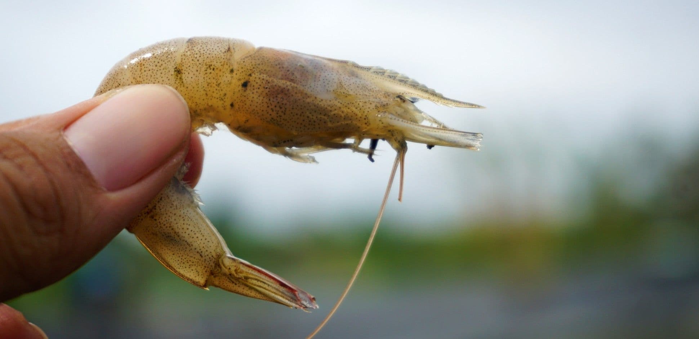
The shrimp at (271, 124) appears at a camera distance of 8.1 cm.
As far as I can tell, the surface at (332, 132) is 8.1 cm from the camera.
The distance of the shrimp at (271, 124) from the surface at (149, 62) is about 2.0 cm.
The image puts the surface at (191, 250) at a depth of 8.3 cm.
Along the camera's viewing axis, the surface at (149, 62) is 8.3 cm out.
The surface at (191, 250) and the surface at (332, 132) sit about 2.6 cm from each other.
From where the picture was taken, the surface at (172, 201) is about 8.4 cm away.
